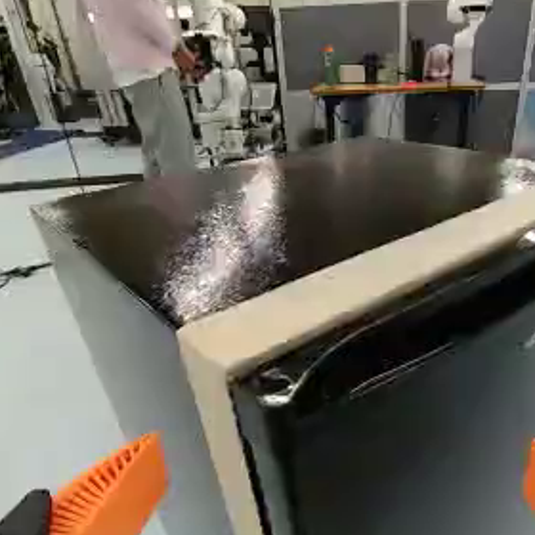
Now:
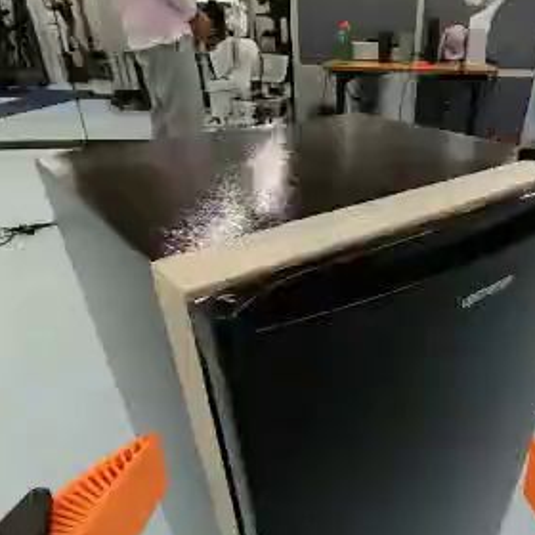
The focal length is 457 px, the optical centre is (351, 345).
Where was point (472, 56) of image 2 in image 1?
[458, 72]
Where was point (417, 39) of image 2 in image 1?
[402, 59]
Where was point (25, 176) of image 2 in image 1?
[17, 218]
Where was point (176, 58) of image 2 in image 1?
[161, 92]
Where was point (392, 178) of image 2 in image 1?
[424, 207]
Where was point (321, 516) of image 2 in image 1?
out of view
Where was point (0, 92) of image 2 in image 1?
out of view
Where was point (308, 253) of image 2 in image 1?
[356, 306]
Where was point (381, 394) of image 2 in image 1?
[438, 455]
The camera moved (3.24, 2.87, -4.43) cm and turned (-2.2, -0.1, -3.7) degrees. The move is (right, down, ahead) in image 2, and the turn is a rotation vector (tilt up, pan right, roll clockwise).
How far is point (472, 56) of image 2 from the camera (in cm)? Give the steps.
Same point in image 1: (458, 72)
Lens distortion: small
With the camera's turn undone = (458, 72) rotated by (2.2, 0.1, 3.7) degrees = (480, 55)
Shift in x = 480 - 472 = 8 px, too small to triangulate
Depth by eye ≈ 274.9 cm
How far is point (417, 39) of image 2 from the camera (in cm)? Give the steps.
Same point in image 1: (402, 59)
Lens distortion: small
With the camera's turn undone = (402, 59) rotated by (2.2, 0.1, 3.7) degrees = (423, 38)
Shift in x = 423 - 417 = 6 px, too small to triangulate
Depth by eye ≈ 296.5 cm
